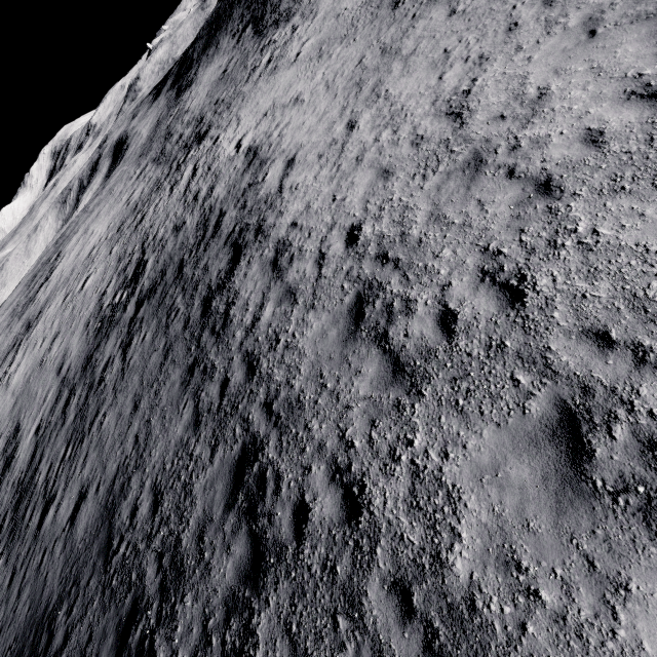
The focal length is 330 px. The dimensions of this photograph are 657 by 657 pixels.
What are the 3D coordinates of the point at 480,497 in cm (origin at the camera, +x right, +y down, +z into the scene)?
(192, 212, 413)

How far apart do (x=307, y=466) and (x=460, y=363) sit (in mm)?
3196

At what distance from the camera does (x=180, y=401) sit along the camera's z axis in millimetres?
9570

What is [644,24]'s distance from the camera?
6.37m

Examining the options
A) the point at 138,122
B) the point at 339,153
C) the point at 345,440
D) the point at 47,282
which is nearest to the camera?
the point at 345,440

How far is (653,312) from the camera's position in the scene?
400 cm

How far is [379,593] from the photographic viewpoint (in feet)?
14.2

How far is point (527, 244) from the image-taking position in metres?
5.41

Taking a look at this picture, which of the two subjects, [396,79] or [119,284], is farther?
[119,284]

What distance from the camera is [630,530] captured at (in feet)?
10.7

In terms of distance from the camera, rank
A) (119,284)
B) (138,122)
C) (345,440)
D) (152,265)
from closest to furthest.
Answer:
(345,440) → (152,265) → (119,284) → (138,122)

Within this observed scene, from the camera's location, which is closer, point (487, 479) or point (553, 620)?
point (553, 620)

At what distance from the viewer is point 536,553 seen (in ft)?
11.8

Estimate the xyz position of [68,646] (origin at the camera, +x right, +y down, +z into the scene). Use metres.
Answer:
(-6.42, 7.84, 8.11)

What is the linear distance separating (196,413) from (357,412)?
16.8 feet

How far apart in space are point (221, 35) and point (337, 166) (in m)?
49.9

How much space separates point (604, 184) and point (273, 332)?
273 inches

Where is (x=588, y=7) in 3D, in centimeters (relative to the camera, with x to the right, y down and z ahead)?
(598, -737, 755)

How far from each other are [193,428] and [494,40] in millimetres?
13359

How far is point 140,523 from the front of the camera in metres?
8.26

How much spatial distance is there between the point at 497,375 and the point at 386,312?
237cm

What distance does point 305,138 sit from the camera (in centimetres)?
1338

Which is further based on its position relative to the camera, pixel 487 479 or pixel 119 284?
pixel 119 284
